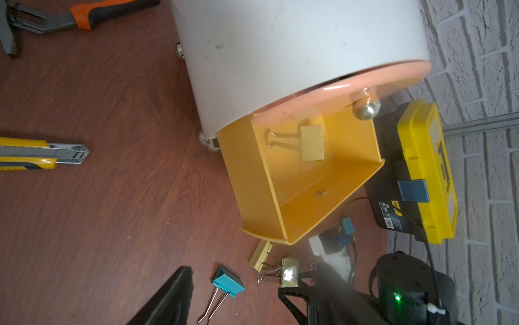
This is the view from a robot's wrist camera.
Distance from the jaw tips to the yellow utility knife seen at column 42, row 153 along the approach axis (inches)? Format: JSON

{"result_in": 4.2}

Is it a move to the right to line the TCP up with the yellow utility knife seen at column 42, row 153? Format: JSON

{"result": false}

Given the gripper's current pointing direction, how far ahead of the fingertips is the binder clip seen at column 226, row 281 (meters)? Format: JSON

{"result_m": 0.119}

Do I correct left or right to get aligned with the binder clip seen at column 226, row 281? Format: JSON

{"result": "left"}

